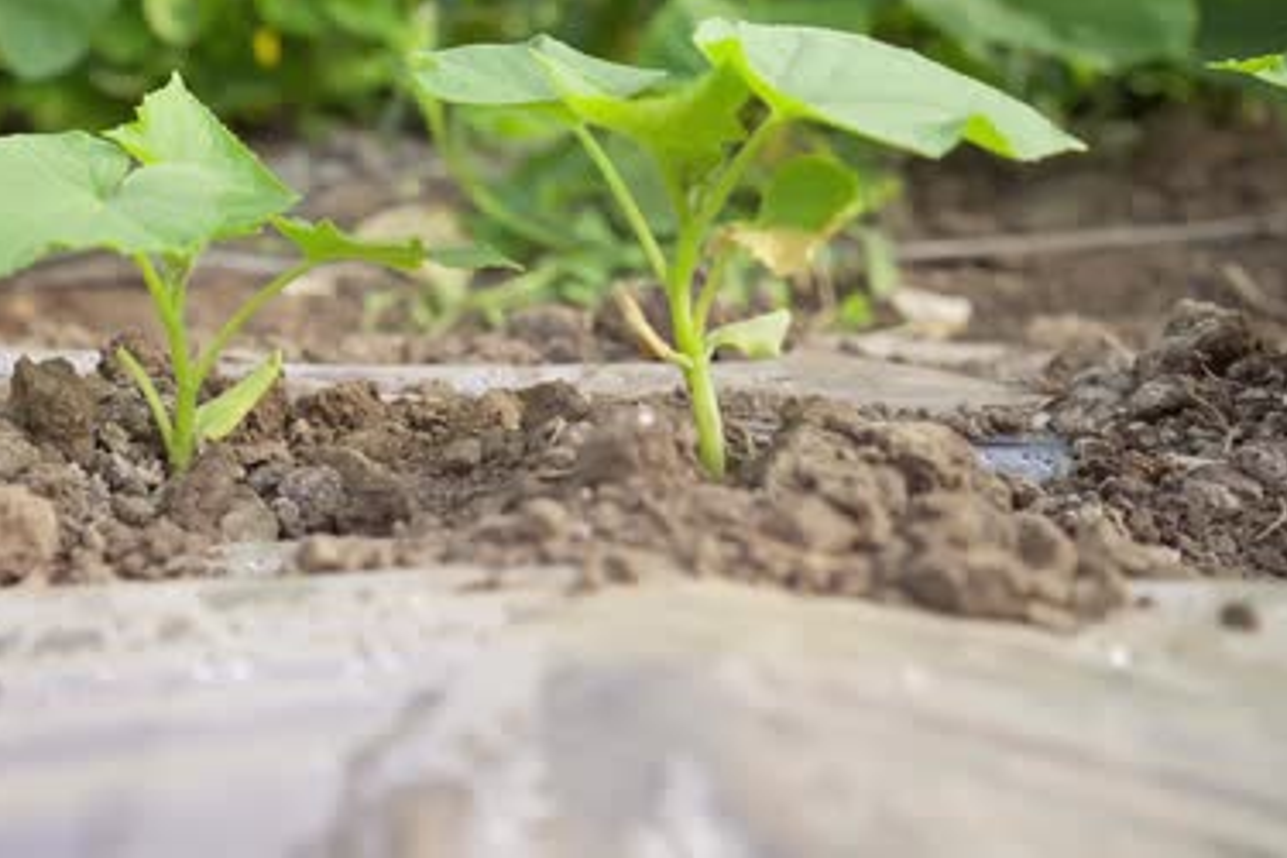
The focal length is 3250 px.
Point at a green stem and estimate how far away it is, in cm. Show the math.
Location: (694, 341)
Endpoints: (681, 214), (712, 475)
Size in the image = √((712 − 681)² + (475 − 214)²) = 263 px
Actual size ≈ 6.9 cm
Distance = focal length × actual size ÷ size in the image = 3250 × 6.9 ÷ 263 = 85.3 cm
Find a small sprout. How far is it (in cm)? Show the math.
Location: (736, 159)
Endpoints: (420, 90), (1079, 145)
Size in the image = √((1079 − 420)² + (145 − 90)²) = 661 px
Actual size ≈ 17.2 cm
Distance = focal length × actual size ÷ size in the image = 3250 × 17.2 ÷ 661 = 84.6 cm
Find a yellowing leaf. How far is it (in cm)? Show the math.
Location: (797, 214)
Endpoints: (756, 259), (845, 166)
Size in the image = √((845 − 756)² + (259 − 166)²) = 129 px
Actual size ≈ 3.5 cm
Distance = focal length × actual size ÷ size in the image = 3250 × 3.5 ÷ 129 = 88.2 cm
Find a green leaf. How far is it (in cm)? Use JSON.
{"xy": [84, 193], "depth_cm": 83.0}
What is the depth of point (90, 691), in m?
0.73
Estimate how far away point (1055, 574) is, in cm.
78.2
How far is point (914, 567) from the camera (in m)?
0.78
